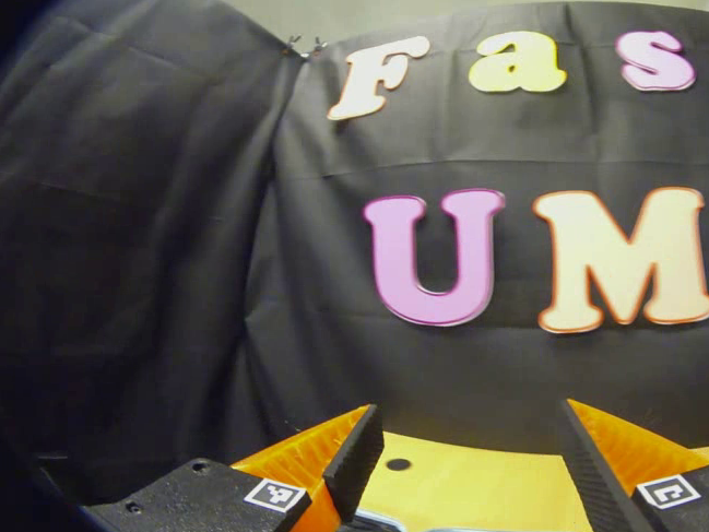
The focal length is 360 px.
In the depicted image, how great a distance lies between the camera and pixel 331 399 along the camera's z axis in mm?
695

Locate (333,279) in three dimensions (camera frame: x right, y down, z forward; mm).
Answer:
(-42, 29, 683)

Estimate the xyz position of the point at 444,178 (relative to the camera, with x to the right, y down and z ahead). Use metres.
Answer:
(0.147, -0.170, 0.565)

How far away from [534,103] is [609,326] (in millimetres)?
441

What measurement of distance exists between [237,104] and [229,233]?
1.168 feet

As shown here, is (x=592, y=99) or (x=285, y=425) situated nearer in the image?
(x=592, y=99)

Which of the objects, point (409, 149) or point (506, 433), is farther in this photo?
point (409, 149)

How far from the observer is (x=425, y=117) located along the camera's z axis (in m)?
0.592

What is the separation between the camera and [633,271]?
38.1 centimetres

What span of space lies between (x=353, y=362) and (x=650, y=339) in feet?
1.714

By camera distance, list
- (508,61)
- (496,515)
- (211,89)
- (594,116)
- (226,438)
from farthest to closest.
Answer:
(226,438), (211,89), (508,61), (594,116), (496,515)

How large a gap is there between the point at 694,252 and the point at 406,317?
485 millimetres

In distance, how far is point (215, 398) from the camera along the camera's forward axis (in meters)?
0.805

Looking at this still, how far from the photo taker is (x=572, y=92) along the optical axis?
0.438 metres

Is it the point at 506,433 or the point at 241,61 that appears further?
the point at 241,61

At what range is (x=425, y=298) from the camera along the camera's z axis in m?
0.568

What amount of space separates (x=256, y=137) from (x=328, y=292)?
0.486 m

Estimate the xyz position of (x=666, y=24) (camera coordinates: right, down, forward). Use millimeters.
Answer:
(570, -588, 322)

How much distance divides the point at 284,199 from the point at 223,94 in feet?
1.144

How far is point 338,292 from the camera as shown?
0.676m

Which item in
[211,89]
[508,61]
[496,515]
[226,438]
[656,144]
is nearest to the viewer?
[496,515]

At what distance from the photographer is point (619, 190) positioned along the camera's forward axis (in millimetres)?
396

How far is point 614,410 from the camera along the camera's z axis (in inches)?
14.87
